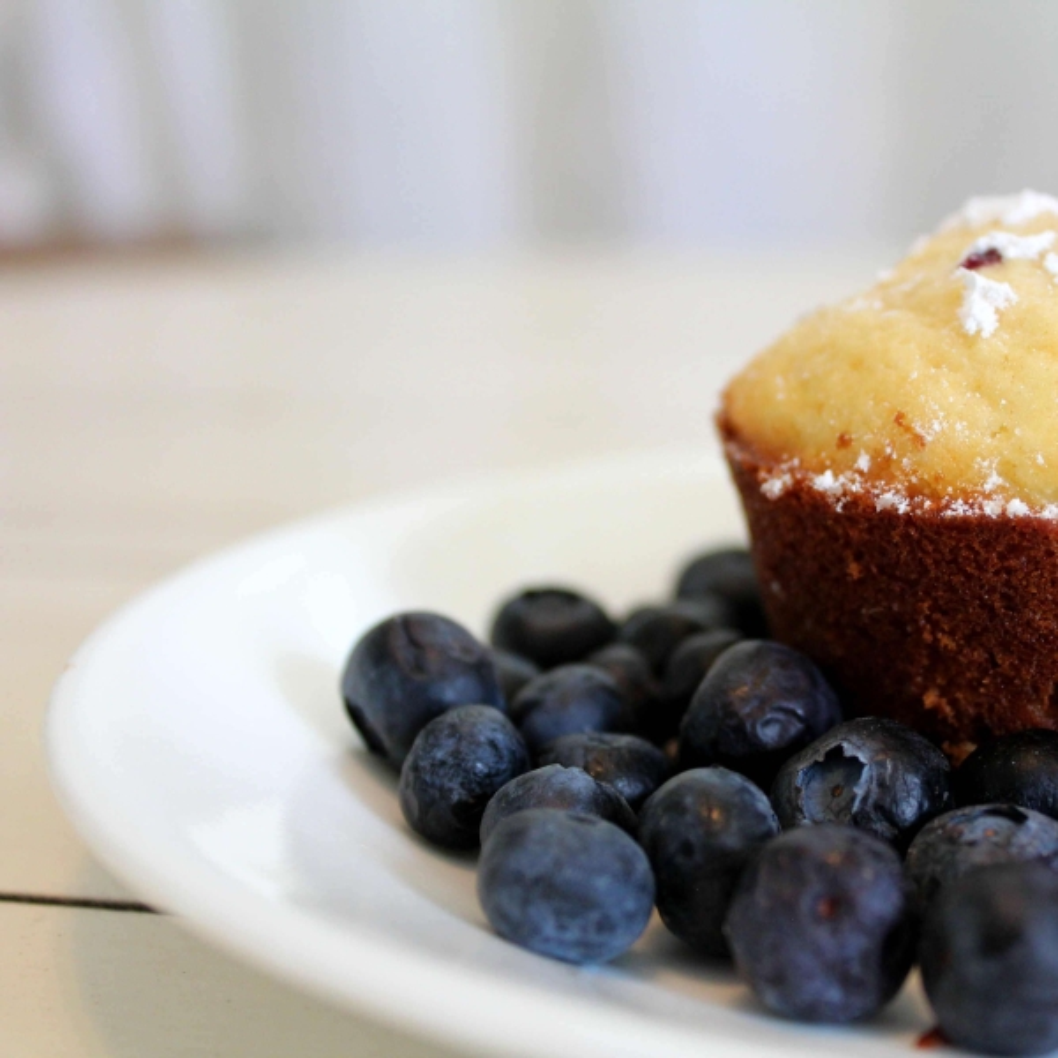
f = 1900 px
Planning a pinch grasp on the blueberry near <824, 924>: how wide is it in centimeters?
1.4 cm
